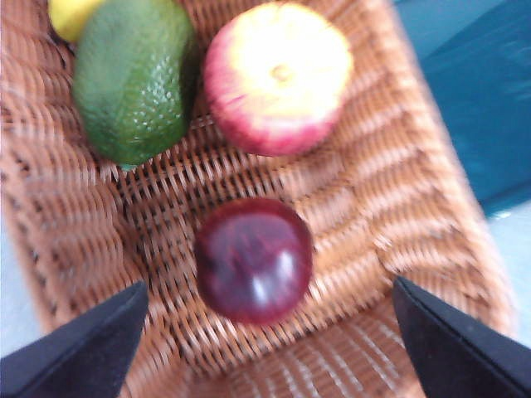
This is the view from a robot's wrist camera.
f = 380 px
Q1. Camera-frame coordinates of the plum (x right, y down, z forward), in meters?
A1. -0.008, 0.025, 0.157

